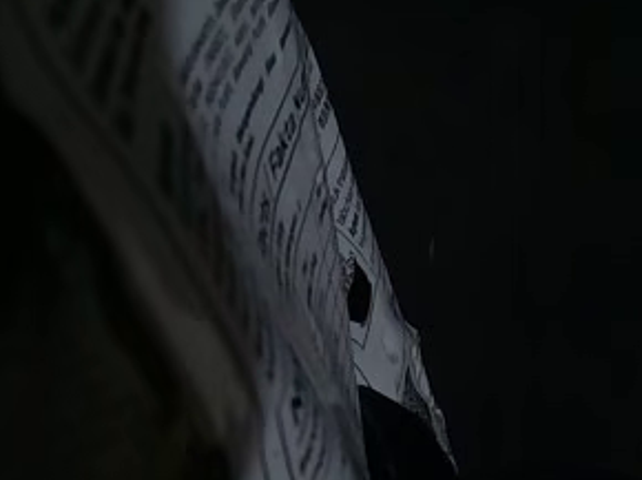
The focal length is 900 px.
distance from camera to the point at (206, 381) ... 6.7 centimetres.
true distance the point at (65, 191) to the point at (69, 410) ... 1.5 centimetres.
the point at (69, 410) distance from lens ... 5.9 centimetres.
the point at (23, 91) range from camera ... 5.4 centimetres.
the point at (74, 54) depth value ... 5.7 centimetres.
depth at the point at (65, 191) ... 5.7 centimetres.
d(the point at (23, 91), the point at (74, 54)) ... 0.5 centimetres.
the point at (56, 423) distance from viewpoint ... 5.9 centimetres.
